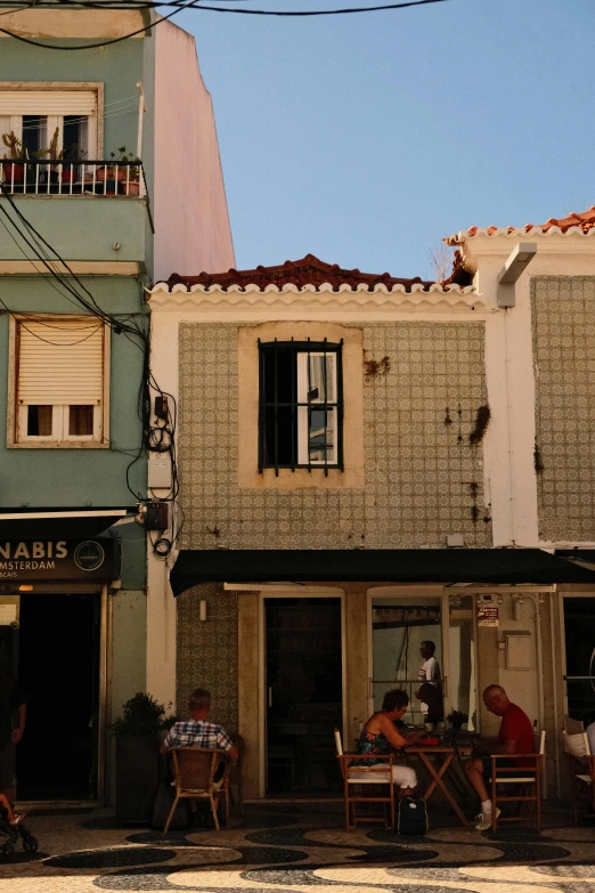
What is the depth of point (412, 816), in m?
11.055
